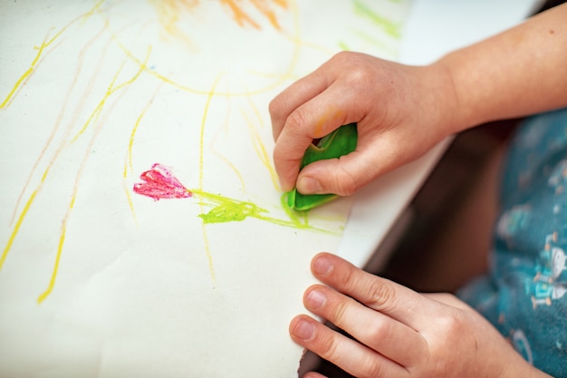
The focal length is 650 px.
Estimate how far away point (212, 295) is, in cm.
27.3
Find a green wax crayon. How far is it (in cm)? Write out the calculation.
Position in the image: (320, 153)
Endpoints: (295, 209), (349, 123)
Size in the image = sqrt((349 - 295)**2 + (209 - 123)**2) = 102 px
Actual size ~ 4.6 cm
Distance from the camera = focal length * actual size / size in the image = 650 * 4.6 / 102 = 29.3 cm
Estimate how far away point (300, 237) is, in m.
0.293
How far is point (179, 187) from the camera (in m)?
0.284
